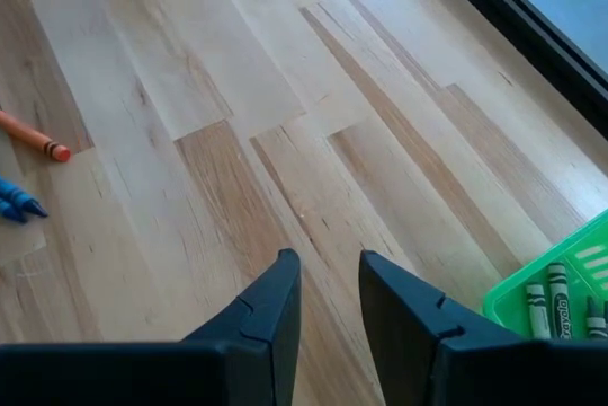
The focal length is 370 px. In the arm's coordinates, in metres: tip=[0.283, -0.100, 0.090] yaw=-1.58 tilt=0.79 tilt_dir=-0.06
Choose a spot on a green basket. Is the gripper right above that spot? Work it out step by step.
Green basket: at (605, 253)
Where the gripper would land: (308, 314)
Gap right in the picture ≈ 0.167 m
Gap up in the picture ≈ 0.032 m
Picture right, in the arm's axes = (cos(yaw), sin(yaw)) = (cos(-1.58), sin(-1.58)) = (-0.009, -1.000)
Picture up, in the arm's axes = (-sin(yaw), cos(yaw)) = (1.000, -0.009)
Move = gap right · picture right + gap up · picture up = 0.167 · (-0.009, -1.000) + 0.032 · (1.000, -0.009) = (0.030, -0.167) m
New position = tip + move = (0.283, -0.100) + (0.030, -0.167) = (0.313, -0.267) m
Length of the move = √(0.030² + (-0.167)²) = 0.170 m
Lined up (within 0.02 m)? 0.170 ≥ 0.02, so no
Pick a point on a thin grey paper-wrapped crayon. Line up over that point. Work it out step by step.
Thin grey paper-wrapped crayon: at (557, 271)
Where the gripper would land: (308, 314)
Gap right in the picture ≈ 0.148 m
Gap up in the picture ≈ 0.025 m
Picture right, in the arm's axes = (cos(yaw), sin(yaw)) = (cos(-1.58), sin(-1.58)) = (-0.009, -1.000)
Picture up, in the arm's axes = (-sin(yaw), cos(yaw)) = (1.000, -0.009)
Move = gap right · picture right + gap up · picture up = 0.148 · (-0.009, -1.000) + 0.025 · (1.000, -0.009) = (0.024, -0.148) m
New position = tip + move = (0.283, -0.100) + (0.024, -0.148) = (0.307, -0.248) m
Length of the move = √(0.024² + (-0.148)²) = 0.150 m
Lined up before moving (within 0.02 m)? 0.150 ≥ 0.02, so no
